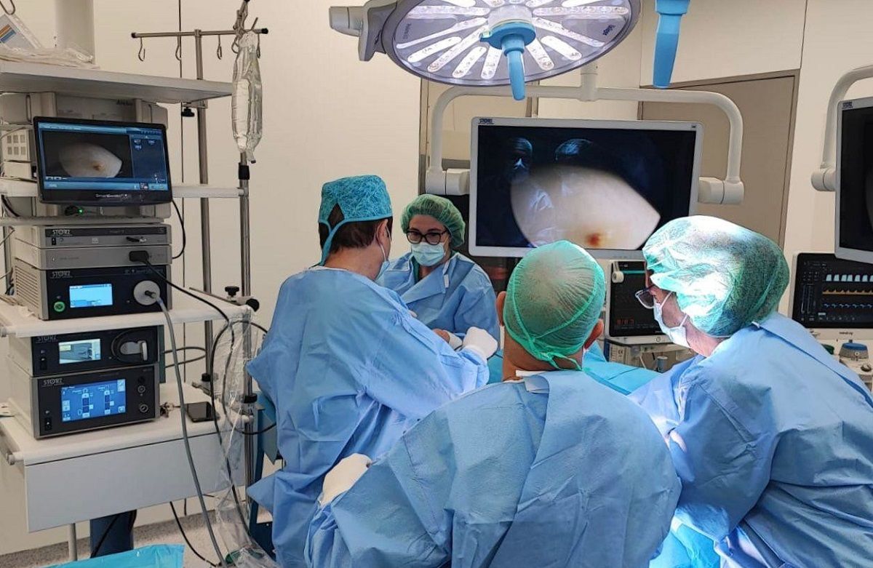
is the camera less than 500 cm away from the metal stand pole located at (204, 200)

Yes

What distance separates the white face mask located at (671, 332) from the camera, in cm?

I'd say 223.9 cm.

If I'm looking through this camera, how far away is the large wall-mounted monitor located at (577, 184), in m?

That's 2.344 m.

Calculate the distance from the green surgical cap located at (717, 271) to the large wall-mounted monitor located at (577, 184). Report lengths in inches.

Around 16.7 in.

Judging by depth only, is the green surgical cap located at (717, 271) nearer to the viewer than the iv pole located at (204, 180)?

Yes

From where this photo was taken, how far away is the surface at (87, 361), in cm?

The depth is 241.8 cm.

